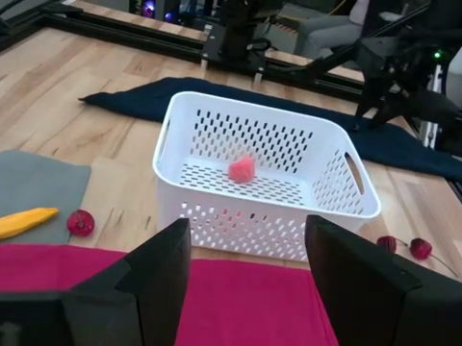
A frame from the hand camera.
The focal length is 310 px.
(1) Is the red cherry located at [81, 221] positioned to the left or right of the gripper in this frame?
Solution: left
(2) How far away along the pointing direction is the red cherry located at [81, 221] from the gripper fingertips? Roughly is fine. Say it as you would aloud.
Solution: fifteen centimetres
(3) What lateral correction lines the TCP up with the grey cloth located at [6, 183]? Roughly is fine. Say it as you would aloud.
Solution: twenty-one centimetres left
